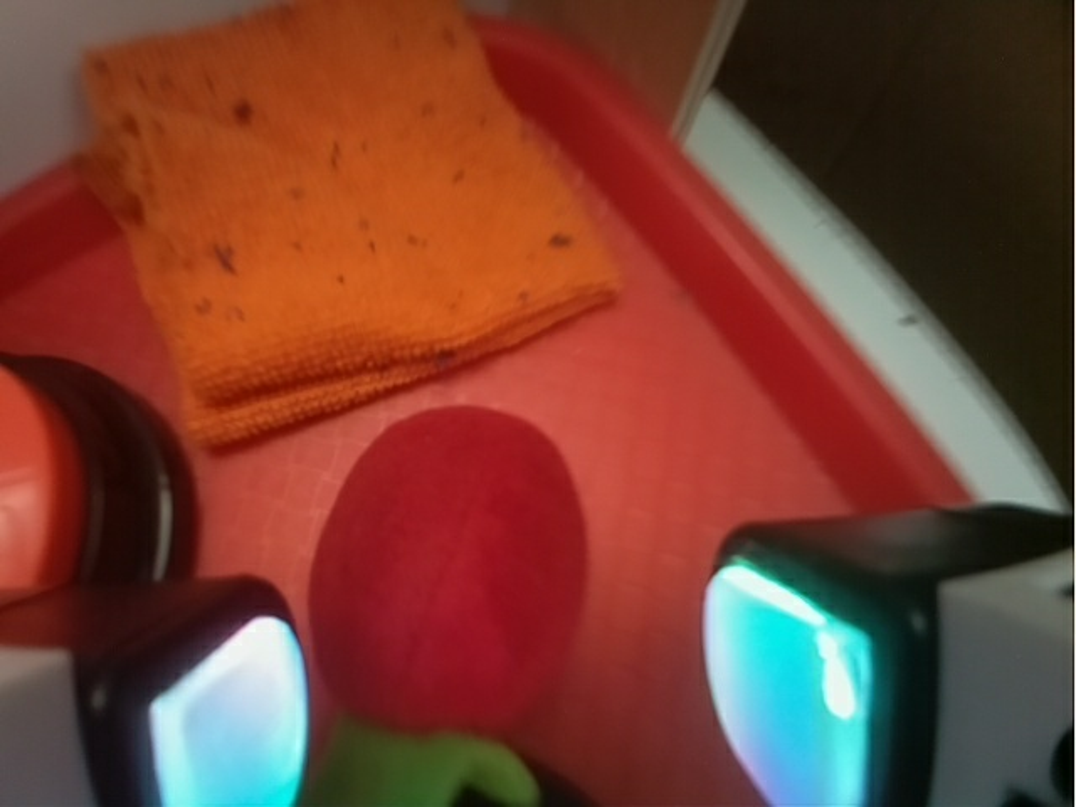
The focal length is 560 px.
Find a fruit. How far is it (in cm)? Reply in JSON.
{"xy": [446, 564], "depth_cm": 7.9}
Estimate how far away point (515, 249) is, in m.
0.13
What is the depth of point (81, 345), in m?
0.13
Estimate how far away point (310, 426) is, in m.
0.13
